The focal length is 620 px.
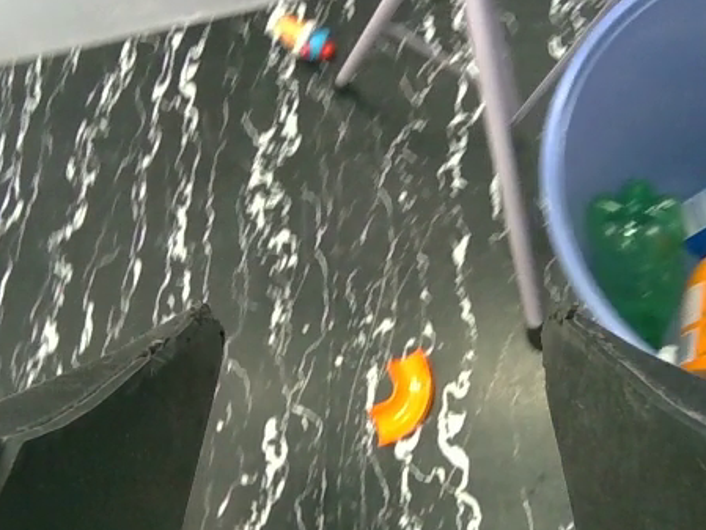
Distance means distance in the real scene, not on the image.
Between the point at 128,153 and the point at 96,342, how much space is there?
0.769 feet

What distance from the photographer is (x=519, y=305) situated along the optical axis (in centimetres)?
54.4

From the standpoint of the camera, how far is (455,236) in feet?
1.920

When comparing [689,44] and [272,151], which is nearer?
[689,44]

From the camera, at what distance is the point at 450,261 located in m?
0.579

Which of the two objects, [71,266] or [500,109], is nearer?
[500,109]

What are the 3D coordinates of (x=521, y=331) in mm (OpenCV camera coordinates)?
(148, 58, 537)

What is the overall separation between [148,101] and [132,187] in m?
0.120

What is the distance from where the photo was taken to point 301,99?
0.699 metres

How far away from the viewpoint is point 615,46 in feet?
0.996

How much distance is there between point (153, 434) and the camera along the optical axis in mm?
109

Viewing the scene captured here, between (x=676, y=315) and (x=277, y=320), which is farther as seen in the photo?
(x=277, y=320)

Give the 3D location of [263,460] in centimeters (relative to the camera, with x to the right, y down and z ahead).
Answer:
(-8.3, 18.2, 59.0)

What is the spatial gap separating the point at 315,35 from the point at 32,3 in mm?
394

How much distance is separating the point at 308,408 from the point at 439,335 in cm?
14.1

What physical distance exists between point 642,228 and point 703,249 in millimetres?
76

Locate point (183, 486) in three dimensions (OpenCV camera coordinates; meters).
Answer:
(-0.033, 0.044, 0.126)

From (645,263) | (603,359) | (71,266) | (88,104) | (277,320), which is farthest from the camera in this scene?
(88,104)

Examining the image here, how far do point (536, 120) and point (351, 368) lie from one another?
29.9 cm

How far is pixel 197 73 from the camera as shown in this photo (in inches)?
30.34

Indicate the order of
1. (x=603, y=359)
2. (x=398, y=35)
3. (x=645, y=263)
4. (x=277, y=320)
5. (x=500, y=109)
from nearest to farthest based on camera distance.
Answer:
(x=603, y=359) → (x=645, y=263) → (x=500, y=109) → (x=277, y=320) → (x=398, y=35)

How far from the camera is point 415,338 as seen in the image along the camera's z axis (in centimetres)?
57.0

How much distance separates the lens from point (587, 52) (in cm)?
29.3
